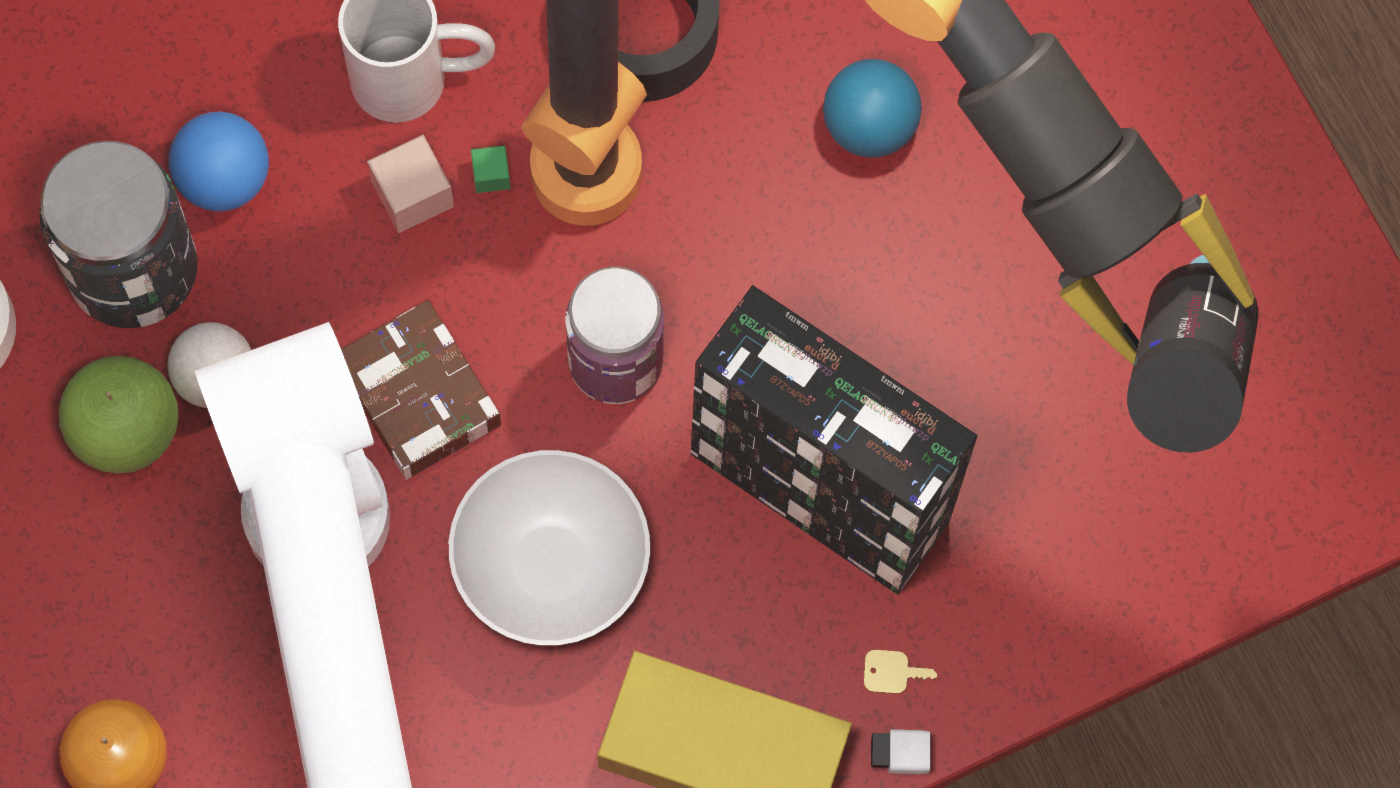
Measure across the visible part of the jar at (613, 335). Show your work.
Actual size ~ 6.2 cm
Edge pixels: (566, 335), (663, 335)
Apparent size = 663 - 566 = 97 px
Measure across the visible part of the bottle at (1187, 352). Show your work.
Actual size ~ 6.2 cm
Edge pixels: (1139, 342), (1249, 367)
Apparent size = sqrt((1249 - 1139)**2 + (367 - 342)**2) = 113 px
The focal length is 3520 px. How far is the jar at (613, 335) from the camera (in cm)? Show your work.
Depth = focal length * actual size / apparent size = 3520 * 6.2 / 97 = 225.0 cm
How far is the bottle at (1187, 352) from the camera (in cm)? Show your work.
Depth = focal length * actual size / apparent size = 3520 * 6.2 / 113 = 193.1 cm
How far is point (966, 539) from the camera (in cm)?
232.5
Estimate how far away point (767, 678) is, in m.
2.295
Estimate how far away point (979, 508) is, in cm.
233.1
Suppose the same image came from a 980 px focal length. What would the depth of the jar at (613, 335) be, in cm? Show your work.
Depth = focal length * actual size / apparent size = 980 * 6.2 / 97 = 62.6 cm
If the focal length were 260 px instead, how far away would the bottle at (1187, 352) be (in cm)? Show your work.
Depth = focal length * actual size / apparent size = 260 * 6.2 / 113 = 14.3 cm
